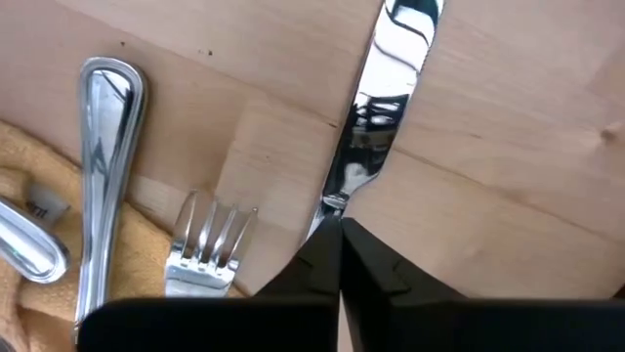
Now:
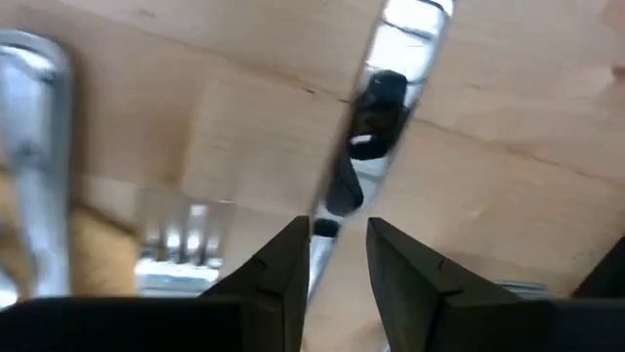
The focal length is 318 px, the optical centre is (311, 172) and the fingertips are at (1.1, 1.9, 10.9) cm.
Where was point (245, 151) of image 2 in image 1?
[271, 169]
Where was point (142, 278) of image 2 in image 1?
[168, 271]
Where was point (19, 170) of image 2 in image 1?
[90, 167]
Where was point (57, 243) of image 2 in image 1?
[105, 231]
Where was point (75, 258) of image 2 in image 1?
[115, 247]
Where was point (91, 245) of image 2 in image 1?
[130, 237]
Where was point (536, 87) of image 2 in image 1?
[531, 142]
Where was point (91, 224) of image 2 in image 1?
[133, 218]
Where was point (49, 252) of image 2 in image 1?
[97, 238]
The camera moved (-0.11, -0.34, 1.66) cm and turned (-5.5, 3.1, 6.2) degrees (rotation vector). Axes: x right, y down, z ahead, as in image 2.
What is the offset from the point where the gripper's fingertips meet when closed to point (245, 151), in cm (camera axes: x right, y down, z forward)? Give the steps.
Same point in image 1: (271, 169)
Lens distortion: small
Without the rotation = (271, 169) rotated by (5.5, -3.1, -6.2) degrees = (251, 144)
Shift in y = 144 - 151 = -7 px, too small to triangulate
Estimated depth ~ 10.3 cm
Right of the camera = (x - centre x) * depth / focal length = (245 - 311) * 10.3 / 318 = -2.1 cm
Down from the camera = (y - centre y) * depth / focal length = (151 - 172) * 10.3 / 318 = -0.7 cm
Offset = (right, down, depth) - fingertips = (-2.1, -0.7, 10.3) - (1.1, 1.9, 10.9) = (-3.2, -2.6, -0.6) cm
If I closed now, would that point be between the fingertips? no
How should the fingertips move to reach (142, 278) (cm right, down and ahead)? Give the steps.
Same point in image 1: (168, 271)
Lens distortion: small
Without the rotation = (168, 271) rotated by (5.5, -3.1, -6.2) degrees = (161, 256)
Shift in y = 256 - 278 = -22 px
Pixels from centre = 256 - 172 = 84 px
Depth = (focal length * move down - pixels from centre * move ahead) / shift = (318 * (-0.34) - 84 * 1.66) / (-22) = (-108.12 - 139.44) / (-22) = -247.56 / (-22) = 11.3 cm
Right of the camera = (x - centre x) * depth / focal length = (142 - 311) * 11.3 / 318 = -6.0 cm
Down from the camera = (y - centre y) * depth / focal length = (278 - 172) * 11.3 / 318 = 3.8 cm
Offset = (right, down, depth) - fingertips = (-6.0, 3.8, 11.3) - (1.1, 1.9, 10.9) = (-7.1, 1.9, 0.4) cm
If I closed now, would that point be between the fingertips? no
